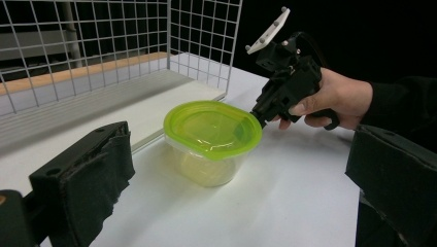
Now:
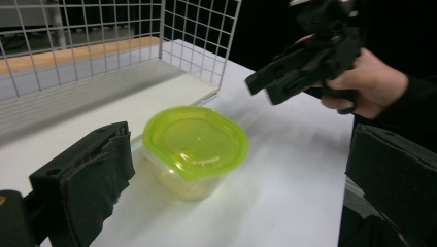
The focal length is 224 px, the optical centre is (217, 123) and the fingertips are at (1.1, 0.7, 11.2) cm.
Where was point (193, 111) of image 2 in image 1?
[205, 105]
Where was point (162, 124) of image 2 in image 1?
[179, 116]
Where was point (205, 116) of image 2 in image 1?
[217, 109]
